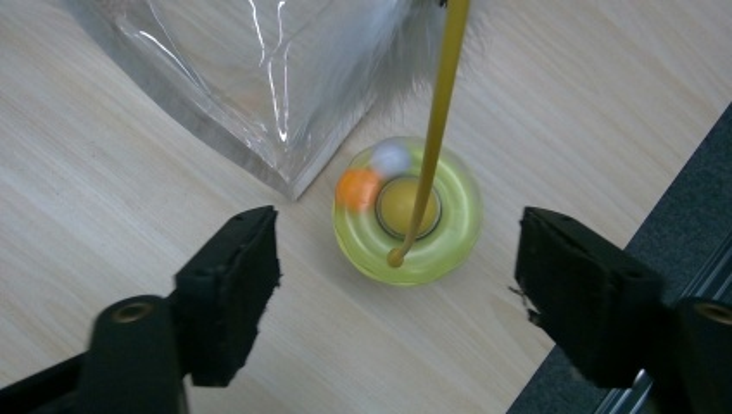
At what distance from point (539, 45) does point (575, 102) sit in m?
0.05

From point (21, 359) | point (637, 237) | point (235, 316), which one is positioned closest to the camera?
point (235, 316)

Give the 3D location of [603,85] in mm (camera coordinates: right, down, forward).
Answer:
(181, -92, 284)

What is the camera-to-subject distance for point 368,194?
20.7cm

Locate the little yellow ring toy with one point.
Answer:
[410,211]

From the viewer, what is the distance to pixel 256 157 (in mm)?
206

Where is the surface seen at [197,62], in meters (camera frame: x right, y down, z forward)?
(-0.118, -0.101, 0.262)

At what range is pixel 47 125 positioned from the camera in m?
0.25

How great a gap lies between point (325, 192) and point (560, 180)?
0.17m

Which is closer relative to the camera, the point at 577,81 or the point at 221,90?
the point at 221,90

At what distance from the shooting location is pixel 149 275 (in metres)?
0.25

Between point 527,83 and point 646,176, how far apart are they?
0.12m

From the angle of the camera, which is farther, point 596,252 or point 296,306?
point 296,306

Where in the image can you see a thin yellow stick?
(435, 112)

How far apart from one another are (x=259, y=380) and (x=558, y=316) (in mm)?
225

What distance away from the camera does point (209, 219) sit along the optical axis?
255 millimetres

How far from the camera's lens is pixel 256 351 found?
253mm

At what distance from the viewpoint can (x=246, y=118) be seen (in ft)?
0.86

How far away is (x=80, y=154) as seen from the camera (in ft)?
0.82
